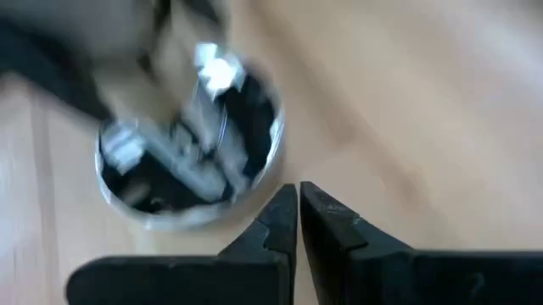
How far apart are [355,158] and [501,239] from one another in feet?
0.23

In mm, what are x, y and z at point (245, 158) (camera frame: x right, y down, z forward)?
(-12, 3, 129)

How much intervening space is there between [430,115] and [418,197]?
46 millimetres

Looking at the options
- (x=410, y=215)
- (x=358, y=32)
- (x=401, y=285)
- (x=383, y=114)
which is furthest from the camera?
(x=358, y=32)

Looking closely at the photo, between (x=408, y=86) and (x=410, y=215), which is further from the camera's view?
(x=408, y=86)

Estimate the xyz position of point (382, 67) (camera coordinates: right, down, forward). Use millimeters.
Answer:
(63, -49, 160)

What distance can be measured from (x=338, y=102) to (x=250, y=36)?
0.251ft

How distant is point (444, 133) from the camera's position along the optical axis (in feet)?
0.46

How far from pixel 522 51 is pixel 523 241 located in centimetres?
10.6

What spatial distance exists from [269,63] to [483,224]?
0.14 metres

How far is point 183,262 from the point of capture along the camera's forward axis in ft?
0.12

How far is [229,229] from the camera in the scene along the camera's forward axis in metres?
0.13

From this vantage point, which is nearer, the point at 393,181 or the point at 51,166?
the point at 393,181

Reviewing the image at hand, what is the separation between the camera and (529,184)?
0.406 feet

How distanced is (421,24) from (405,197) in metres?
0.11

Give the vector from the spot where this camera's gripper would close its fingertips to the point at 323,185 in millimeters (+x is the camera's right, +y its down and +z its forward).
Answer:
(14, -2, 26)

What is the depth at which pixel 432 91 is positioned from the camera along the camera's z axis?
0.15 metres

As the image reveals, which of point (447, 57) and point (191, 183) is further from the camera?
point (447, 57)

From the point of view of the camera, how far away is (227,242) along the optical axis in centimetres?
13.0

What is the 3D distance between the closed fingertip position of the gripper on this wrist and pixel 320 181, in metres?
0.03

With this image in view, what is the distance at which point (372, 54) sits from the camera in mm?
165

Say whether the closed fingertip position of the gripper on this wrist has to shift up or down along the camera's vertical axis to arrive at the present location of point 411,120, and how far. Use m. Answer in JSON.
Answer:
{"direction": "up", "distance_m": 0.035}

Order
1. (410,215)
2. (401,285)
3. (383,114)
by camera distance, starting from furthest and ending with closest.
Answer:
(383,114) > (410,215) > (401,285)

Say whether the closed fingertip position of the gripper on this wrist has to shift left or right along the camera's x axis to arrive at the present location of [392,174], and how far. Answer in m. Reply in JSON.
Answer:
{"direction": "right", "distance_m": 0.047}

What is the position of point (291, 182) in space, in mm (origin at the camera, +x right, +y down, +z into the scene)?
(9, 15, 138)

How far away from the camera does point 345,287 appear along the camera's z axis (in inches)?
2.48

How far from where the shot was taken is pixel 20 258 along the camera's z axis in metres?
0.14
